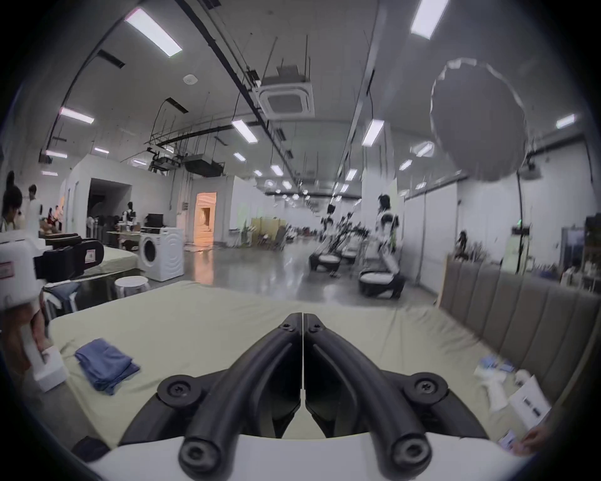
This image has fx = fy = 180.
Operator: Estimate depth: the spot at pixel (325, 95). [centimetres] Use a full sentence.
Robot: Seen from the camera, the spot at pixel (325, 95) lies at a depth of 435 centimetres.
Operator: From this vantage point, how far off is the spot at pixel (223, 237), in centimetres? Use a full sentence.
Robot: The distance from the camera to the spot at pixel (223, 237) is 724 centimetres.
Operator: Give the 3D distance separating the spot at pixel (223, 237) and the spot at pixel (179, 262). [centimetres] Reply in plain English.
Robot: Straight-line distance, the spot at pixel (223, 237) to the spot at pixel (179, 262): 478 centimetres.
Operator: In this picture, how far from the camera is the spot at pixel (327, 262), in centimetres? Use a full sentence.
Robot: The spot at pixel (327, 262) has a depth from the camera of 401 centimetres.
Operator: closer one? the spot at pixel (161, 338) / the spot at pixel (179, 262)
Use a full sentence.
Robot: The nearer to the camera, of the spot at pixel (161, 338) and the spot at pixel (179, 262), is the spot at pixel (161, 338).
